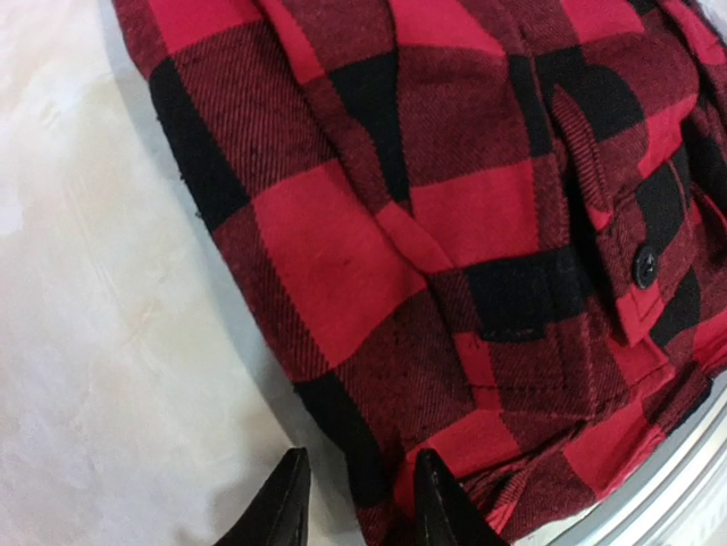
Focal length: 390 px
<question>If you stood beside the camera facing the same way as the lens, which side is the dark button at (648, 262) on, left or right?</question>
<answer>right</answer>
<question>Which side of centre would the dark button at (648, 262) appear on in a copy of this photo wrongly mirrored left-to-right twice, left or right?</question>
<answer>right</answer>
